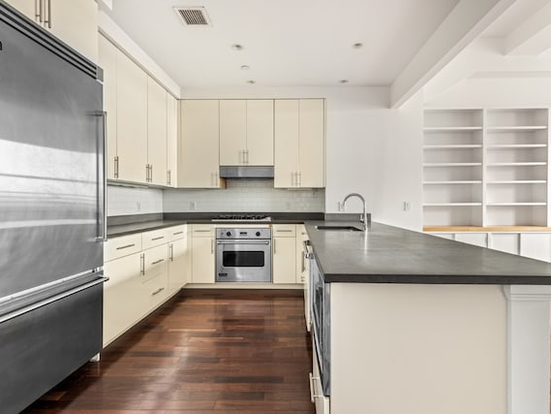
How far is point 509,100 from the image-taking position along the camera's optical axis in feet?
15.2

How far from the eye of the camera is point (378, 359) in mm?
1251

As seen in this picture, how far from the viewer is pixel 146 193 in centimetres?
458

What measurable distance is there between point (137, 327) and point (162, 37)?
2.60 m

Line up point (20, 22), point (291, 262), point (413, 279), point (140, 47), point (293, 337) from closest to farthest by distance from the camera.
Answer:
1. point (413, 279)
2. point (20, 22)
3. point (293, 337)
4. point (140, 47)
5. point (291, 262)

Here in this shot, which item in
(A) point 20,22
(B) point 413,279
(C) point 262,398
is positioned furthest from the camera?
(C) point 262,398

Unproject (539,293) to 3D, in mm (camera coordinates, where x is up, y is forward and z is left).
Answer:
(-285, 1165, -874)

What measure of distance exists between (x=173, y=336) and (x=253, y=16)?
105 inches

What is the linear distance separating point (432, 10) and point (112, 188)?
129 inches

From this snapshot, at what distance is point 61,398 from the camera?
209cm

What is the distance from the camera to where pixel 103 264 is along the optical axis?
2433mm

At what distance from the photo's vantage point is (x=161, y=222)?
14.2 ft

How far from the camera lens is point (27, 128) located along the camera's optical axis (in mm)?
1728

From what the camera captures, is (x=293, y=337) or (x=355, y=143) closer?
(x=293, y=337)

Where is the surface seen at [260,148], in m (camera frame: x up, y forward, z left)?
(0.76, 4.72, 0.20)

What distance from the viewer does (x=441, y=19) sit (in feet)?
9.30

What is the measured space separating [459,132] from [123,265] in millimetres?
4523

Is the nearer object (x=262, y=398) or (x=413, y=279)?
(x=413, y=279)

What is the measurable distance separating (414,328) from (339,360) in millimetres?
287

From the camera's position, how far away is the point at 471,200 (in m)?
4.94

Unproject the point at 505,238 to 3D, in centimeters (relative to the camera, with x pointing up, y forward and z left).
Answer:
(-41, 457, -297)

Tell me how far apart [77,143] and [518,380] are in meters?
2.36

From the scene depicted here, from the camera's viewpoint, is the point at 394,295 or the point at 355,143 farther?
the point at 355,143
